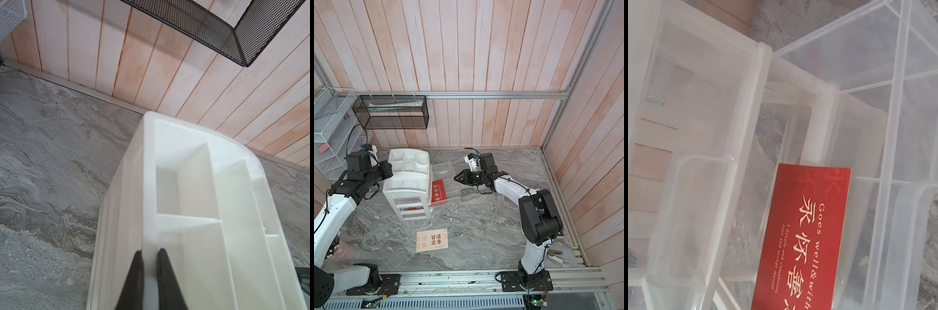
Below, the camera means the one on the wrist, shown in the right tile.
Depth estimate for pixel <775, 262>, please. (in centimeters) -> 23.9cm
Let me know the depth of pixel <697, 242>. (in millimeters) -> 205mm
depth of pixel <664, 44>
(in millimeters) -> 180mm
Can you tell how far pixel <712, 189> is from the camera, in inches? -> 8.0in
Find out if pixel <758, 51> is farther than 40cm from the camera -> no
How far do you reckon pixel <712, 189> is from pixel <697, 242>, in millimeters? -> 36mm
